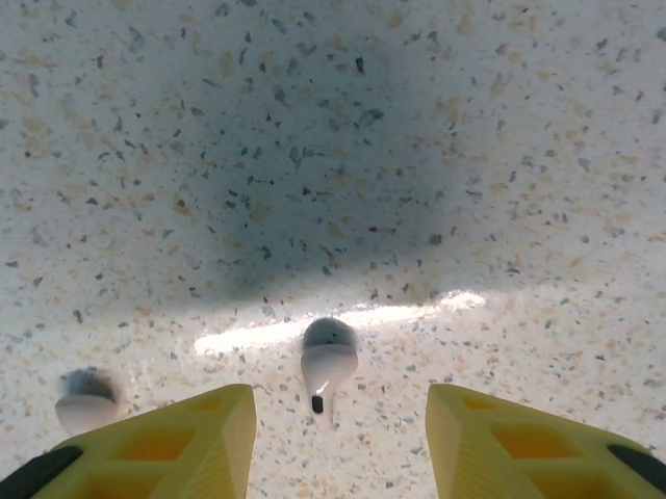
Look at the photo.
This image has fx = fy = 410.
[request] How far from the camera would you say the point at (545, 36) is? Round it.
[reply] Somewhere near 9 cm.
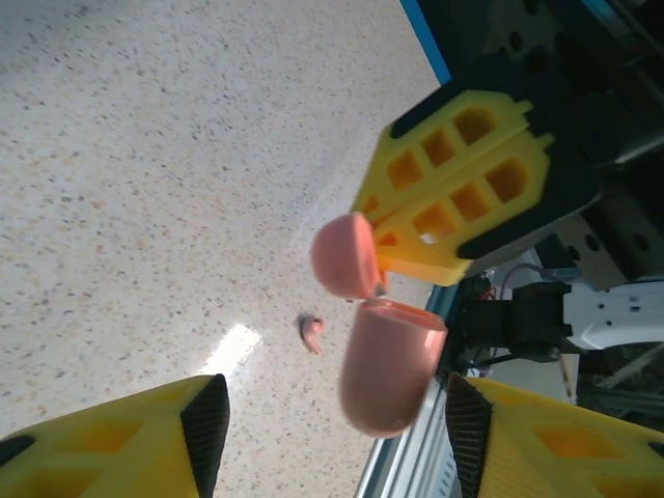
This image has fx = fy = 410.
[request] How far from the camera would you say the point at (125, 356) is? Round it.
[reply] Somewhere near 24 cm.
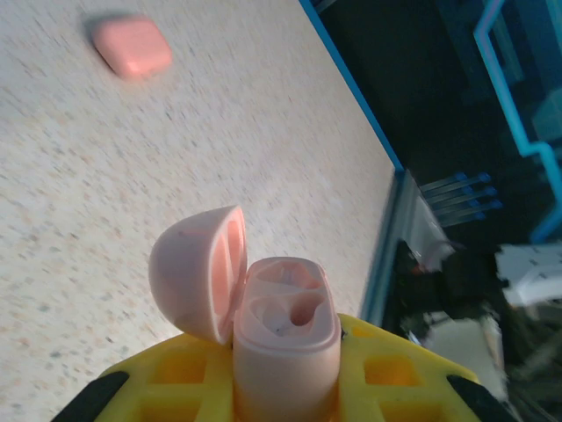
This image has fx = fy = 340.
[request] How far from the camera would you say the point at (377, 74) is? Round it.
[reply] Somewhere near 65 cm.
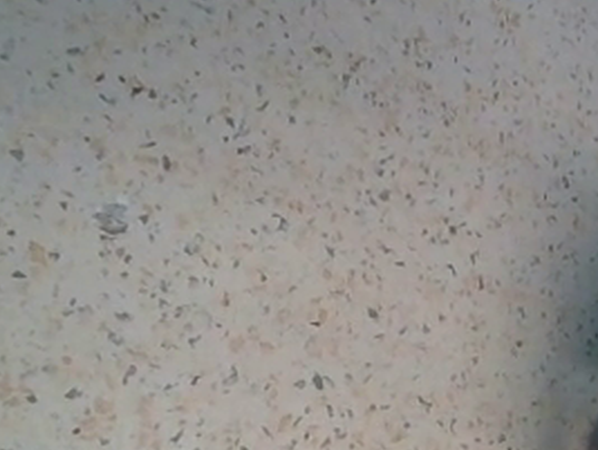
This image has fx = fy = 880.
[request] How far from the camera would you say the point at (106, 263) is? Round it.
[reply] Somewhere near 21 cm.
